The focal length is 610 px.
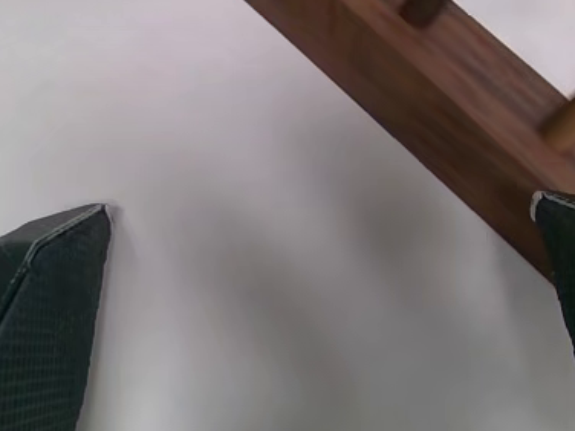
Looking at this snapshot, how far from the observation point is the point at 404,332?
0.349ft

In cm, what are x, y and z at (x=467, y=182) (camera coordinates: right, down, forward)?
(3.5, -0.7, 12.0)

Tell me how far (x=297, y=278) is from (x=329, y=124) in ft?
0.115

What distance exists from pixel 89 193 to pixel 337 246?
0.148 feet

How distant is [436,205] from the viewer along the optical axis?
0.120 metres

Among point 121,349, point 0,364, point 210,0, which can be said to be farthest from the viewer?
point 210,0

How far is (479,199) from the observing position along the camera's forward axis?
120 mm

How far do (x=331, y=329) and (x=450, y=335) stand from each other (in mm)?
22

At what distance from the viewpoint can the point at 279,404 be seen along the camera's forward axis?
9.6 cm

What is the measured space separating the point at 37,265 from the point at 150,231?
34 millimetres

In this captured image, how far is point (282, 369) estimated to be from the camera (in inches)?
3.88

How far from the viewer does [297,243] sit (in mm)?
109

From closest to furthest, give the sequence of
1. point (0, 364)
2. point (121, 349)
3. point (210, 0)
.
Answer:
point (0, 364) → point (121, 349) → point (210, 0)

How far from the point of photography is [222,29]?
129mm

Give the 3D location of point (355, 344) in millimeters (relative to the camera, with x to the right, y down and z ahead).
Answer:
(11, 22, 103)

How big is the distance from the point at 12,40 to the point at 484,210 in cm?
9.9

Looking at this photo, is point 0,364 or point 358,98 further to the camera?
point 358,98

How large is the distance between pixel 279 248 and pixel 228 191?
14 mm

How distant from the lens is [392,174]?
0.121 metres

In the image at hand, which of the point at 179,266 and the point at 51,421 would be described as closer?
the point at 51,421

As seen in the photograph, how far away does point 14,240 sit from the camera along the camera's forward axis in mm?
74

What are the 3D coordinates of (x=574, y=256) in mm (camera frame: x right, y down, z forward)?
(42, 6, 90)

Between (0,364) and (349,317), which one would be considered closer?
(0,364)
